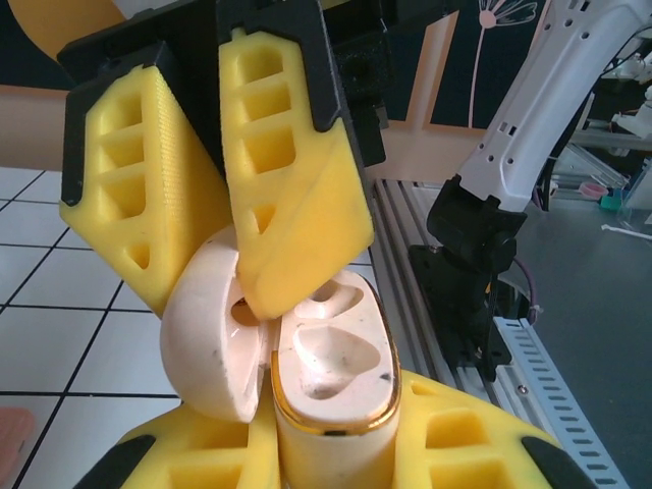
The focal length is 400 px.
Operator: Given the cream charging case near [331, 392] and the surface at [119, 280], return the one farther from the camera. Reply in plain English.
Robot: Comparing how far the cream charging case near [331, 392] and the surface at [119, 280] are from the camera, the farther is the surface at [119, 280].
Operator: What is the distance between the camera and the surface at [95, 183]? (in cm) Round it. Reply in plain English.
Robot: The surface at [95, 183] sits 9 cm from the camera.
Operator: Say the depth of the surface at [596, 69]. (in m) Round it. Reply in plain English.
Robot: The z-distance from the camera to the surface at [596, 69] is 0.33 m.
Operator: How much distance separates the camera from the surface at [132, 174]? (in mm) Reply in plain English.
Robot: The surface at [132, 174] sits 87 mm from the camera.
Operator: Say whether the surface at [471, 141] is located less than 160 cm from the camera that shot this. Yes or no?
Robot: yes
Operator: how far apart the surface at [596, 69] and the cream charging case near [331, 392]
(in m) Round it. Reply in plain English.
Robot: The segment joining the surface at [596, 69] and the cream charging case near [331, 392] has a length of 0.38 m.
